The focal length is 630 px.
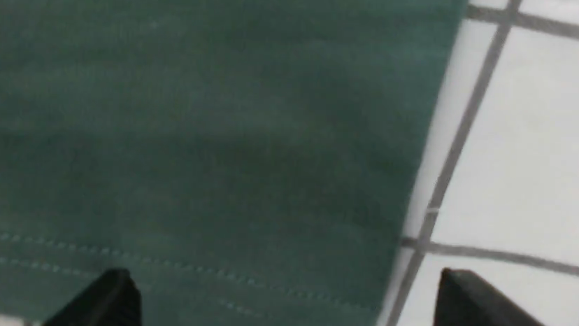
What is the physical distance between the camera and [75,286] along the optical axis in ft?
0.486

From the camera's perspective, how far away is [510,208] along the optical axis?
14.1 cm

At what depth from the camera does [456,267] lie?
148 millimetres

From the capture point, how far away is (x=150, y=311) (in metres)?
0.155

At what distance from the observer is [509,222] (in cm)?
14.3
